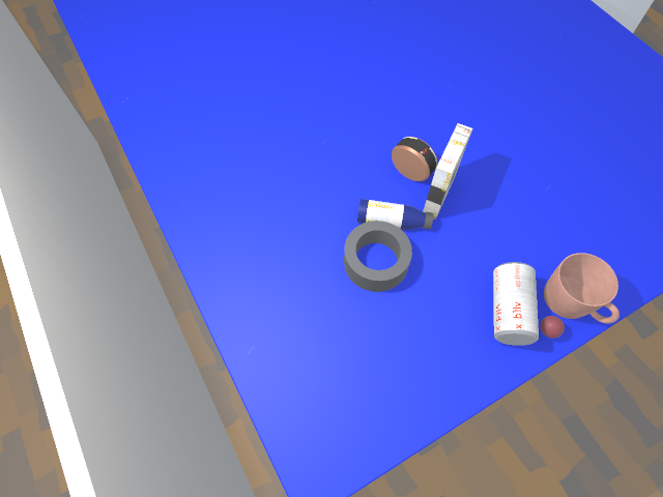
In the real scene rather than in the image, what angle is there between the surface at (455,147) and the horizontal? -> about 0°
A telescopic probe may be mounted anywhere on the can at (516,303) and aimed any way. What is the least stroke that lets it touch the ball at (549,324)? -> about 1.4 cm
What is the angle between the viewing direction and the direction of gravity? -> about 27°
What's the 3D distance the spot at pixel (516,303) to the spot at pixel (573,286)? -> about 15.1 cm
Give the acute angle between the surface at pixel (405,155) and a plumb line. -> about 1°
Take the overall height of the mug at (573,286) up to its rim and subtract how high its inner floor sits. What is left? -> about 7.4 cm
